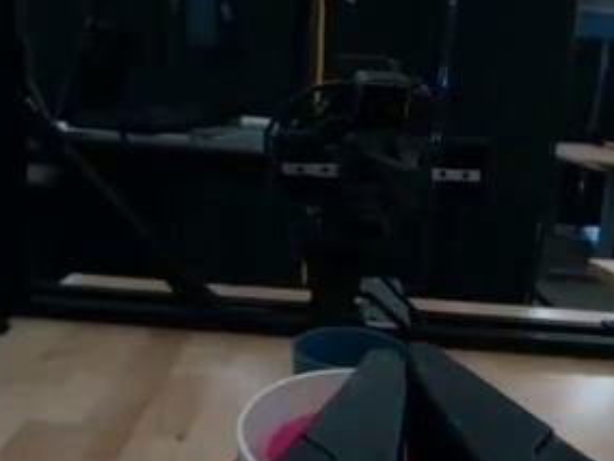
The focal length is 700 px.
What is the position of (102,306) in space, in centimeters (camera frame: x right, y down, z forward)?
(-22.9, 8.6, 79.4)

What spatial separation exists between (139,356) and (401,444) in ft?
2.147

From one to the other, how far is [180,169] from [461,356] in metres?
0.577

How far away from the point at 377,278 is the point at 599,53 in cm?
422.2

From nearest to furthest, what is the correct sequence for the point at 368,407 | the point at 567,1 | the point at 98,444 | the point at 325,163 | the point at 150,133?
the point at 368,407 → the point at 98,444 → the point at 325,163 → the point at 150,133 → the point at 567,1

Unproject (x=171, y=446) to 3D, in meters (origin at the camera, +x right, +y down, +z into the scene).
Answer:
(-0.102, 0.163, 0.526)

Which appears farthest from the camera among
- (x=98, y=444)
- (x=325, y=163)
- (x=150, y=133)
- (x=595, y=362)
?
(x=150, y=133)

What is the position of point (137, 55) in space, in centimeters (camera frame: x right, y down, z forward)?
(-32.4, -33.4, 136.1)

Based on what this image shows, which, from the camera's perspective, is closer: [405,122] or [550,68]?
[405,122]

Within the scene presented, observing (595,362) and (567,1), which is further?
(567,1)

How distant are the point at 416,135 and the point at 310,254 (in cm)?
21.3

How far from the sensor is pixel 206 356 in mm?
706

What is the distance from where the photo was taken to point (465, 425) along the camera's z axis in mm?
74

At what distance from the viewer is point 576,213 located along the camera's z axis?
15.371ft

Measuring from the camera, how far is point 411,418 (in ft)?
0.285

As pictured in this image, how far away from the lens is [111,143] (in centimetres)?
112.5

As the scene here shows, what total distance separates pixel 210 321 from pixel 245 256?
0.382 m

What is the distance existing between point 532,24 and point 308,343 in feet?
8.058

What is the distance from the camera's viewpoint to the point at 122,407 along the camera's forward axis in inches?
23.01

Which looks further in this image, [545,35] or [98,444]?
[545,35]

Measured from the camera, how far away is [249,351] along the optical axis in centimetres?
72.1

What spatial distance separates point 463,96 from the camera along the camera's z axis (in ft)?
9.098

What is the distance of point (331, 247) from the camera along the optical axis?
745 millimetres
